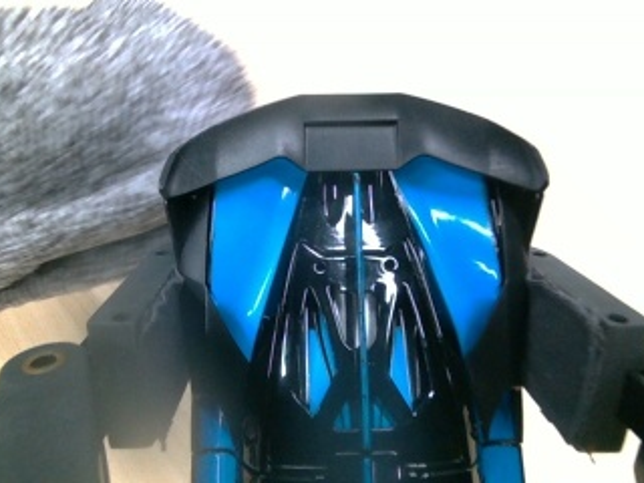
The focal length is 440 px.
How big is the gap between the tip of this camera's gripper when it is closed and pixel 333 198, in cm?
3.7

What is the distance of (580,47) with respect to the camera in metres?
0.271

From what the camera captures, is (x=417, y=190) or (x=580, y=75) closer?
(x=417, y=190)

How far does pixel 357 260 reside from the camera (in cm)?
7.6

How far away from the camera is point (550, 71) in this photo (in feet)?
0.854

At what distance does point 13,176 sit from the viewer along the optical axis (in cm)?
10.4

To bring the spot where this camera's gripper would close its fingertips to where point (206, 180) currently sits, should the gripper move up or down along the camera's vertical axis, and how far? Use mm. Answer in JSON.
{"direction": "up", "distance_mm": 17}

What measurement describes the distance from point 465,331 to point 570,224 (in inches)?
6.39

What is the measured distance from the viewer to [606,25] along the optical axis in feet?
0.922

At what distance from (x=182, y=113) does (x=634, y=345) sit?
0.334ft

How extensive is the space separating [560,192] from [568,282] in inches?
6.32

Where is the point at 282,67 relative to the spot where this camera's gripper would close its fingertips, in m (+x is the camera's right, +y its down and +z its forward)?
(-0.029, -0.115, 0.159)

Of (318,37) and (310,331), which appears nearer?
(310,331)

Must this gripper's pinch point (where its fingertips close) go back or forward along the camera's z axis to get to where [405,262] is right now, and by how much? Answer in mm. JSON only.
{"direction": "back", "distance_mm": 37}

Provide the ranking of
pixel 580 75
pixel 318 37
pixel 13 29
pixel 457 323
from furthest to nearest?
pixel 318 37, pixel 580 75, pixel 13 29, pixel 457 323

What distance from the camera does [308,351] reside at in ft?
0.244

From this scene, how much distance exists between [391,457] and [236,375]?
0.094ft

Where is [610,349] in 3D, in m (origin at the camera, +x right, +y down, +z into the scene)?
(0.042, 0.016, 0.064)

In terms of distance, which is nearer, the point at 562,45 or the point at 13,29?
the point at 13,29

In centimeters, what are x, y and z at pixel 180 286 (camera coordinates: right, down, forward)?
(-2.5, 0.8, 7.7)

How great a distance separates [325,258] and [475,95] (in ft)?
0.703

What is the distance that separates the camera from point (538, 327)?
0.076m

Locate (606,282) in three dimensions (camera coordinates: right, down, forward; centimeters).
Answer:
(12.0, 1.7, 18.9)

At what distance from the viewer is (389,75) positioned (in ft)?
0.866

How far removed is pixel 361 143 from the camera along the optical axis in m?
0.075

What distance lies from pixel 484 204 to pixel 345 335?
0.106 ft

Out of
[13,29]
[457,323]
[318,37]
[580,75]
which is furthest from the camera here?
[318,37]
